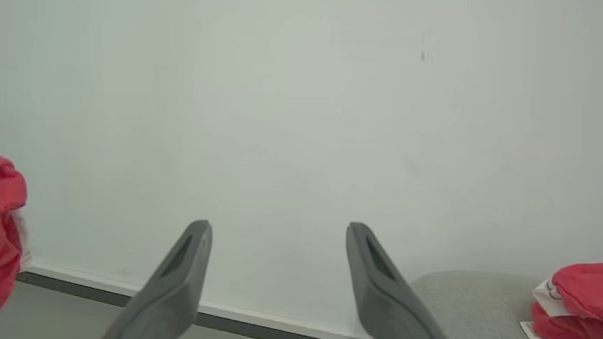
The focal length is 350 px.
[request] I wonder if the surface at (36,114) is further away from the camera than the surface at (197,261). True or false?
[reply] True.
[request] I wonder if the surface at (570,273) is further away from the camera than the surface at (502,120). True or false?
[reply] False.
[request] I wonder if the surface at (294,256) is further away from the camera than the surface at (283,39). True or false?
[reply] True.
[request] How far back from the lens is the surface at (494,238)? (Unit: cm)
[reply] 57.4 centimeters.
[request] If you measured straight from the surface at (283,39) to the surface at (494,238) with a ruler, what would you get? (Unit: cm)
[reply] 46.8 centimeters.
